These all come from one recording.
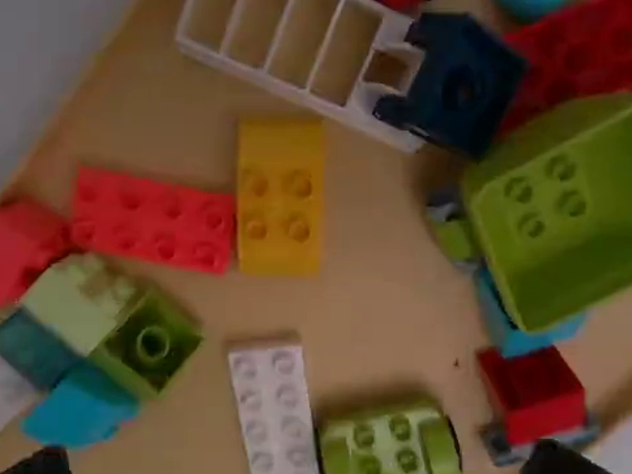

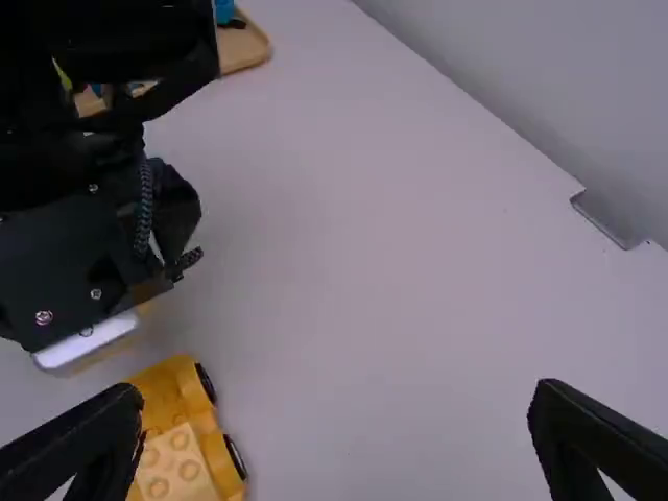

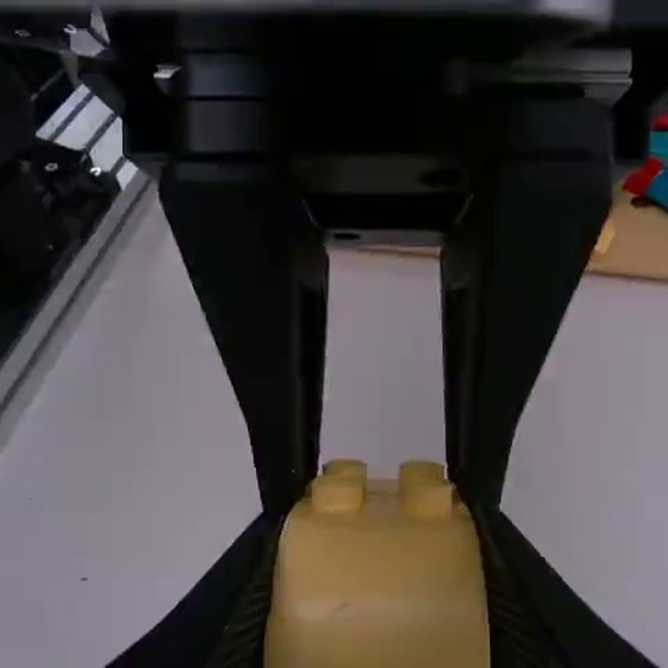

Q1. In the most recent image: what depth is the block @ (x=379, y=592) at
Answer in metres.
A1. 0.077

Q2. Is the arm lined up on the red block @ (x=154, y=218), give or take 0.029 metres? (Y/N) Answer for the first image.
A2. N

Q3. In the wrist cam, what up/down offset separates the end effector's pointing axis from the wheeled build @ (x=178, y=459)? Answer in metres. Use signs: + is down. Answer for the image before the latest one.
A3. +0.113

